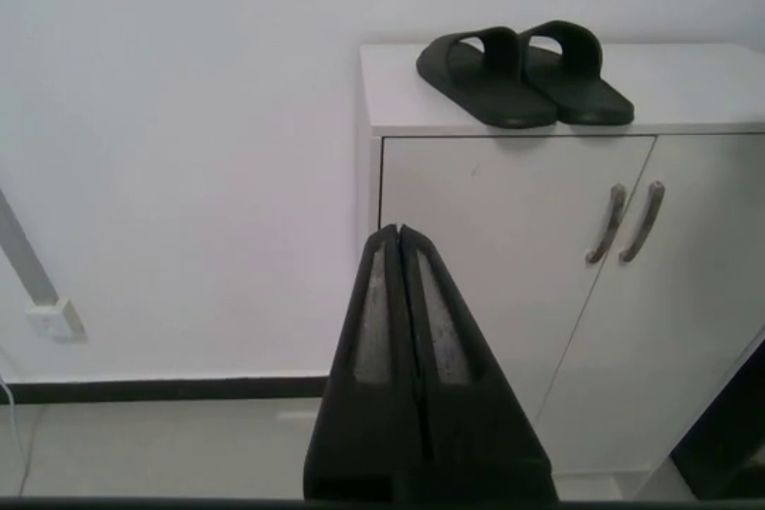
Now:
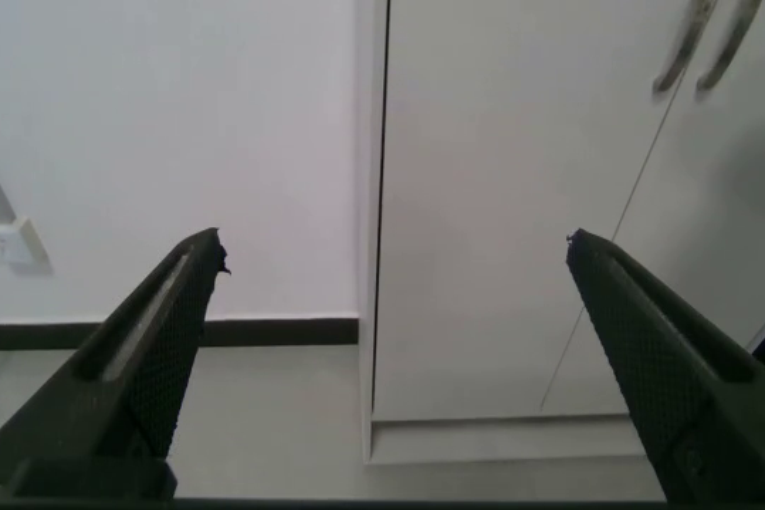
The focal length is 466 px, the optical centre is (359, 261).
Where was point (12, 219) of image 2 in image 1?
[55, 301]
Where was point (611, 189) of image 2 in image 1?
[557, 322]
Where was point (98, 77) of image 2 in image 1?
[134, 194]
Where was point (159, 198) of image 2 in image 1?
[183, 283]
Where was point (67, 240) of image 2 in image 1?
[102, 316]
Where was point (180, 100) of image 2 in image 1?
[204, 210]
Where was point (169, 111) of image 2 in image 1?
[194, 219]
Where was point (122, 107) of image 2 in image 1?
[154, 216]
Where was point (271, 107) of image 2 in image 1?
[282, 215]
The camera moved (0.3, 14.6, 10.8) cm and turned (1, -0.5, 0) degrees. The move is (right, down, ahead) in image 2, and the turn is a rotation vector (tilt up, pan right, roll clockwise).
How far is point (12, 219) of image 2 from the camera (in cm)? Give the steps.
In image 1: (55, 301)
Lens distortion: small
Corrected for the turn = (55, 301) rotated by (-1, 0.5, 0) degrees = (60, 309)
Shift in y = 309 - 219 = 90 px
Pixels from centre = 309 - 261 = 48 px
Depth = (focal length * move down - pixels from centre * move ahead) / shift = (466 * 14.6 - 48 * 10.8) / 90 = (6803.6 - 518.4) / 90 = 6285.2 / 90 = 69.8 cm
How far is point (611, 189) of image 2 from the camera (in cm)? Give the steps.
In image 1: (557, 322)
Lens distortion: small
Corrected for the turn = (557, 322) rotated by (-1, 0.5, 0) degrees = (562, 331)
Shift in y = 331 - 189 = 142 px
Pixels from centre = 331 - 261 = 70 px
Depth = (focal length * move down - pixels from centre * move ahead) / shift = (466 * 14.6 - 70 * 10.8) / 142 = (6803.6 - 756) / 142 = 6047.6 / 142 = 42.6 cm
